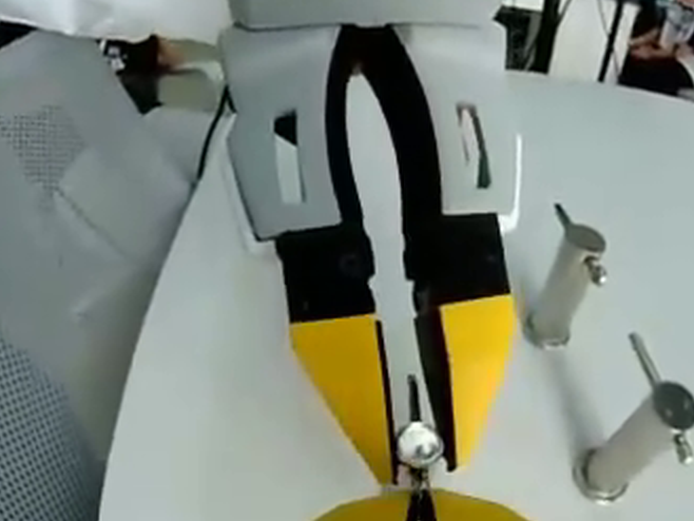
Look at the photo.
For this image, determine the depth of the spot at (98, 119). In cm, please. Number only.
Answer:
26
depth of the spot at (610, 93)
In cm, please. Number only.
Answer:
50
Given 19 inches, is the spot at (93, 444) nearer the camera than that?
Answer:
yes
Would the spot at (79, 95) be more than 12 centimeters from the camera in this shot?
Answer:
yes
